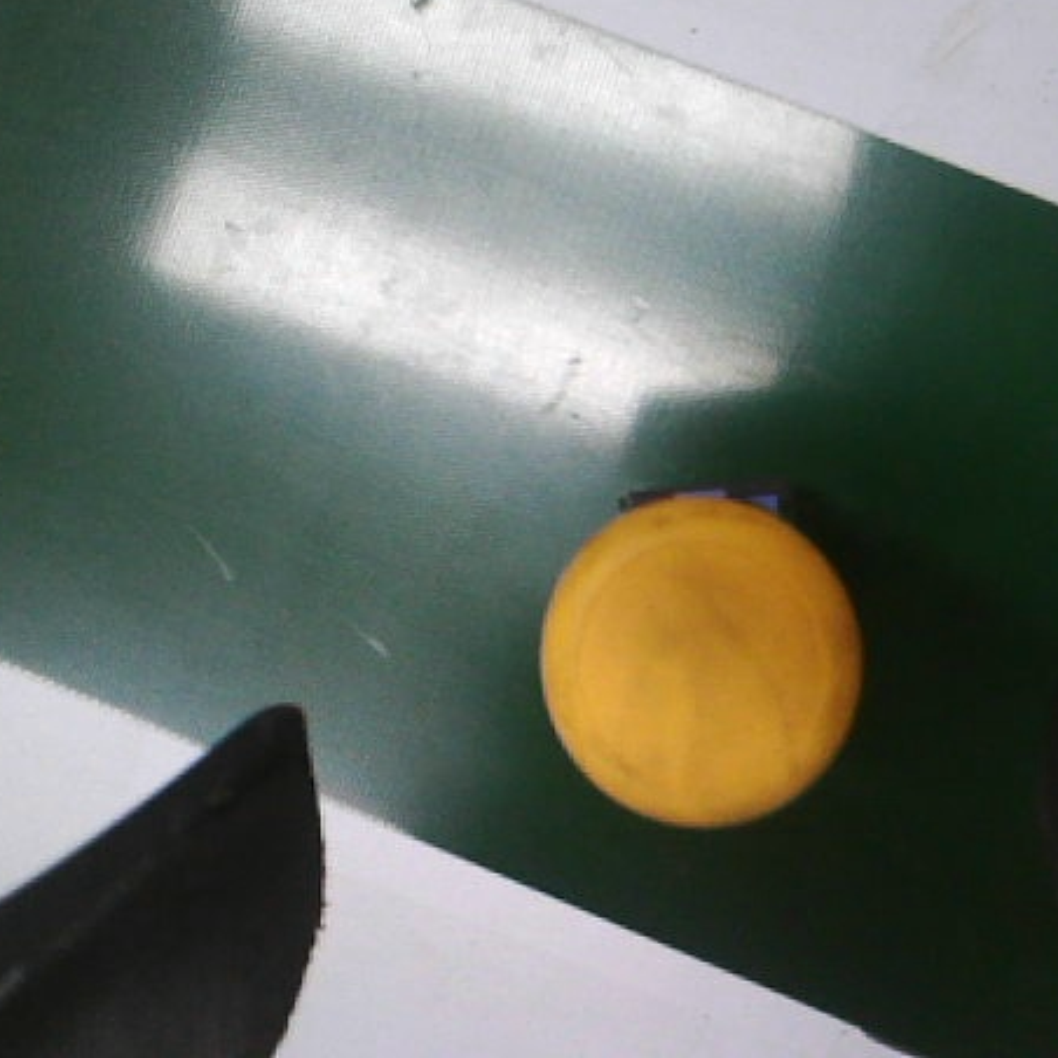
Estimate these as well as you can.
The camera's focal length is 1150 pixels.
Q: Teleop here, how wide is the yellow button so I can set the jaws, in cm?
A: Probably around 3.9cm.
